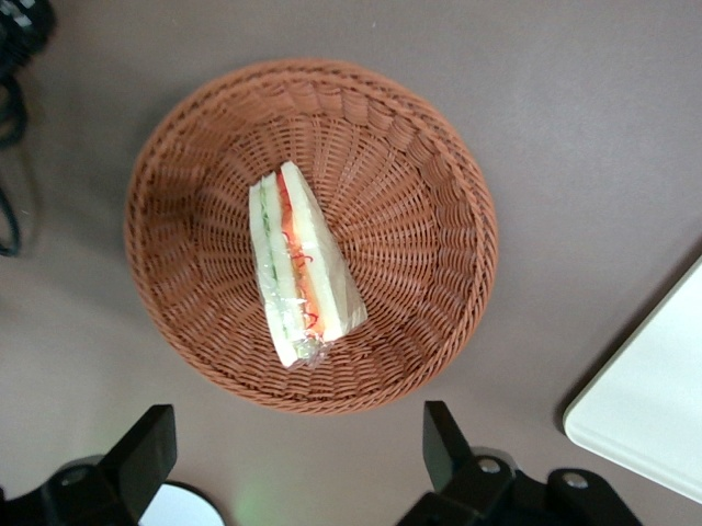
<question>To pick up the wicker basket seen at (x=439, y=196), how wide is it across? I need it in centimeters.</question>
<answer>approx. 28.6 cm</answer>
<question>I'd like to know the distance between the wicker basket seen at (x=439, y=196) and the sandwich seen at (x=299, y=267). I need it in centimeters.</question>
<answer>approx. 12.8 cm</answer>
